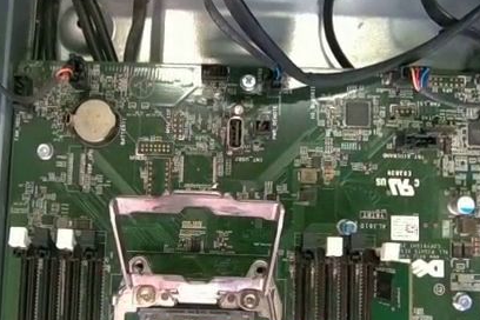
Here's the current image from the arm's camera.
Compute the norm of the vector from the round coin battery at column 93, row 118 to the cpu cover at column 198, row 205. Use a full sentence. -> From the round coin battery to the cpu cover it is 0.063 m.
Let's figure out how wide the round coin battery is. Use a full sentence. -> The estimated width of the round coin battery is 0.023 m.
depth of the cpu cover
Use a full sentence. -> In camera coordinates, the cpu cover has a depth of 0.216 m.
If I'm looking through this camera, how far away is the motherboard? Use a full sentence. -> In camera coordinates, the motherboard has a depth of 0.217 m.
